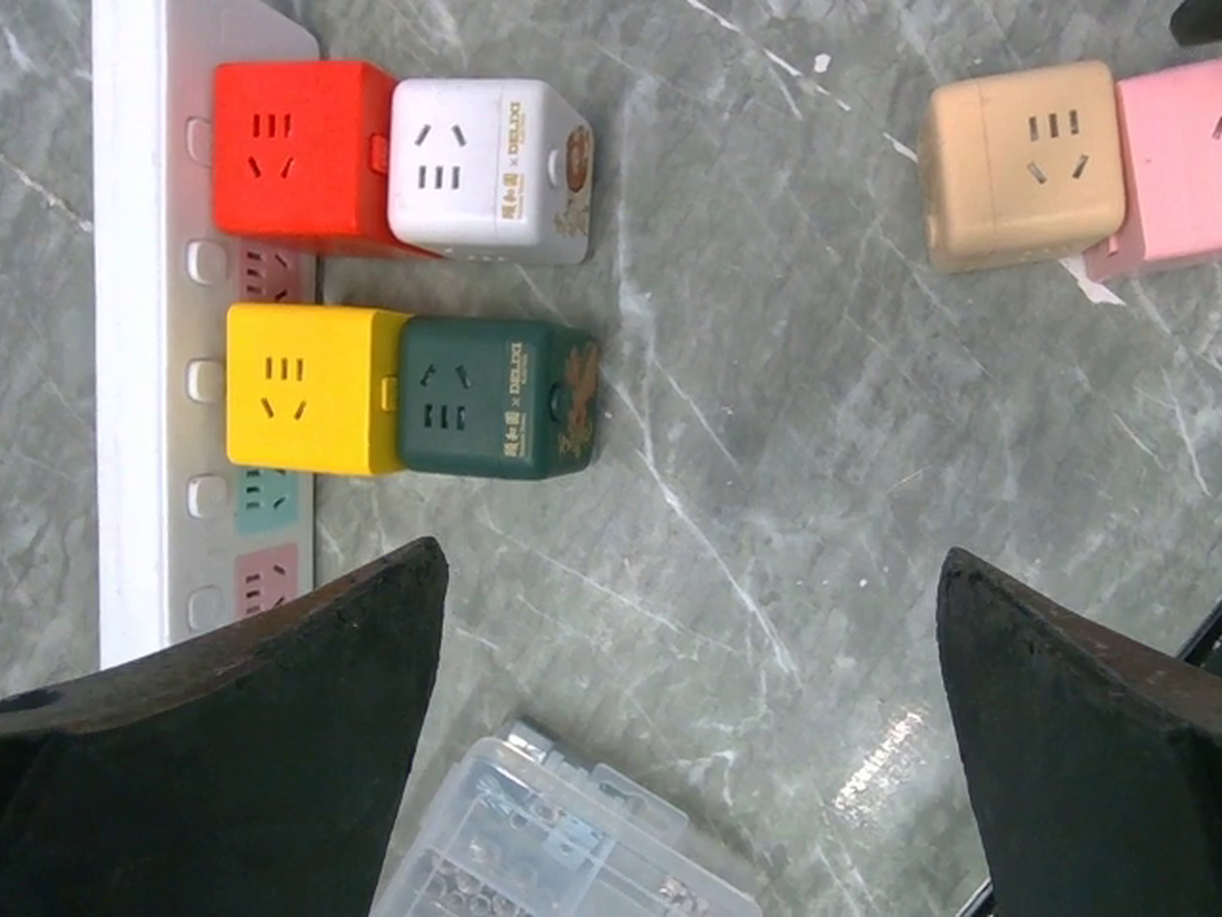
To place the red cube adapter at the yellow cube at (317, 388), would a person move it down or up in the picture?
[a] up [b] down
b
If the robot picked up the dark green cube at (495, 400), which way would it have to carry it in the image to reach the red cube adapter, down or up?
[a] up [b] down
a
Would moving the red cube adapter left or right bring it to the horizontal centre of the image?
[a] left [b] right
b
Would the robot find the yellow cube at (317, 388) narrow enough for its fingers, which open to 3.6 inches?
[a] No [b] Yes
b
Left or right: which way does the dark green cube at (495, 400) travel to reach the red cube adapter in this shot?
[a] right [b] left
b
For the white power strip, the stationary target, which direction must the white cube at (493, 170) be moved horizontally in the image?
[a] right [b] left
b
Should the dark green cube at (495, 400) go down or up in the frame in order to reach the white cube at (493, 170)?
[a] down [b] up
b
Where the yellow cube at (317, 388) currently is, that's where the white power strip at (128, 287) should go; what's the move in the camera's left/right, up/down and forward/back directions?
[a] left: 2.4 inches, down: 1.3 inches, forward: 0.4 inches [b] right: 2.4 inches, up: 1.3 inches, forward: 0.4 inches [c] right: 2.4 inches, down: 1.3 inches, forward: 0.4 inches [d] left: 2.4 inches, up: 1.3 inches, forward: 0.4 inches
c
